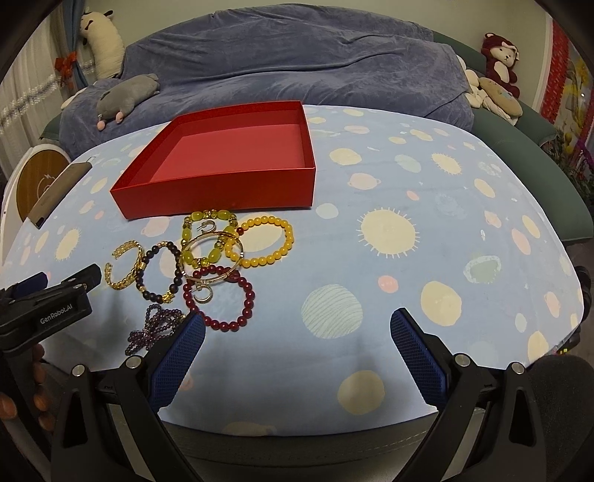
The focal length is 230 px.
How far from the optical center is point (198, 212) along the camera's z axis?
0.235 metres

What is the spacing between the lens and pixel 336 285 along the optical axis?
0.190m

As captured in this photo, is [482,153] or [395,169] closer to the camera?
[395,169]

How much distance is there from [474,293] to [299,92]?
920mm

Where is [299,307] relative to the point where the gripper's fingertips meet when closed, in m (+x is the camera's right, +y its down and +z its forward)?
(0.000, 0.009, 0.050)

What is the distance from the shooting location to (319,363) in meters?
0.152

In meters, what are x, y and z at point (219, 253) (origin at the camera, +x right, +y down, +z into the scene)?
(-0.073, 0.004, 0.207)

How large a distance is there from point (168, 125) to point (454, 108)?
3.970 feet

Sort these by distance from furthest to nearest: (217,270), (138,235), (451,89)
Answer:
(451,89) → (138,235) → (217,270)

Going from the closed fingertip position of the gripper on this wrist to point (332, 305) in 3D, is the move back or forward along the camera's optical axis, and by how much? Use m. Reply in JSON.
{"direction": "forward", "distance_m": 0.051}

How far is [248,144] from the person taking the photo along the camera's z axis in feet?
1.100

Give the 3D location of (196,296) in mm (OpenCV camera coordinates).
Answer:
(-86, 40, 179)

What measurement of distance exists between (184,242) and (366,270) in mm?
179

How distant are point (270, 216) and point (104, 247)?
0.223 metres

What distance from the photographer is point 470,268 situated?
198mm

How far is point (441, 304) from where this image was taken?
6.91 inches

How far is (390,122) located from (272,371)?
50.8 cm

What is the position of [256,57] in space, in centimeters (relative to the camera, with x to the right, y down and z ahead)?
(-22.7, -104.9, 91.6)

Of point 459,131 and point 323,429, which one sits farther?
point 459,131

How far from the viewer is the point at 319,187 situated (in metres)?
0.270

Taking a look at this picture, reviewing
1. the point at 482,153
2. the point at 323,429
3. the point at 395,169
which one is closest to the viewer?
the point at 323,429

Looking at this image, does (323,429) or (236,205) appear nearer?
(323,429)

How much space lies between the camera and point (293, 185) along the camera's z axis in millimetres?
220

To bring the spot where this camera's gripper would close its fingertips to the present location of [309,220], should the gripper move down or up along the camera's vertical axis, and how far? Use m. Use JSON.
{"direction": "up", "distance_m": 0.067}

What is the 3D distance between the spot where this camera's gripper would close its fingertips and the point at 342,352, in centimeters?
5.8

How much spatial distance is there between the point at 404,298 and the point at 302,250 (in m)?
0.102

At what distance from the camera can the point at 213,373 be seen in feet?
0.474
